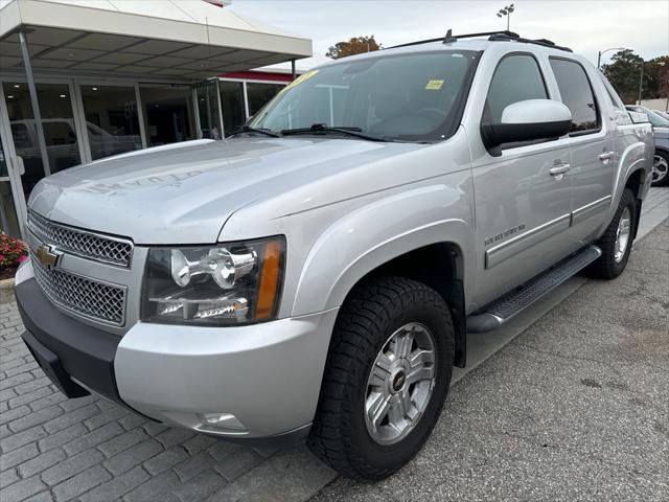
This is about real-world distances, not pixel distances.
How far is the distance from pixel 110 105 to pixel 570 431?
9.58m

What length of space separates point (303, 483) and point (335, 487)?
0.14m

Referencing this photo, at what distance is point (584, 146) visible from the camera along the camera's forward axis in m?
3.57

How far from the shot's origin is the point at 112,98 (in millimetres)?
9617

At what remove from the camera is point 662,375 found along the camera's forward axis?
3.11m

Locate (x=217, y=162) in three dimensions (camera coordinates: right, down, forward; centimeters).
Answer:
(-53, -40, 233)

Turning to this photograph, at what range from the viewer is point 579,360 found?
334cm

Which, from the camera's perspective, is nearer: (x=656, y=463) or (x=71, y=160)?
(x=656, y=463)

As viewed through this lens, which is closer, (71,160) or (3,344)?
(3,344)

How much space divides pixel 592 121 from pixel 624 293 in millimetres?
1629

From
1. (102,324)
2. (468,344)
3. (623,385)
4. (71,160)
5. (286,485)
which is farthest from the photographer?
(71,160)

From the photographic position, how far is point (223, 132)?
36.6 ft

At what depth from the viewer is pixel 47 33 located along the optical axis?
19.5ft

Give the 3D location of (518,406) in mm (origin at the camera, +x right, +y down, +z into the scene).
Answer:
(1003, 844, 2807)

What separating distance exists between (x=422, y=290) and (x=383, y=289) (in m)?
0.21

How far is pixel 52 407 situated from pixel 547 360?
305 centimetres

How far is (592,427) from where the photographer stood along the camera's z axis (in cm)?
261

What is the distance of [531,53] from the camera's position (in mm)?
3285

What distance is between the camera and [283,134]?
3.09 metres

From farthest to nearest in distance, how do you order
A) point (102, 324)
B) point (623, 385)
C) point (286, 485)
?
point (623, 385)
point (286, 485)
point (102, 324)

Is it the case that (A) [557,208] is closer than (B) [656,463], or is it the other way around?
(B) [656,463]

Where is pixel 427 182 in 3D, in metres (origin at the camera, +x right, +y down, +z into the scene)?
(0.40, -0.30, 2.25)

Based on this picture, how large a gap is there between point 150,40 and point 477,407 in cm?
616
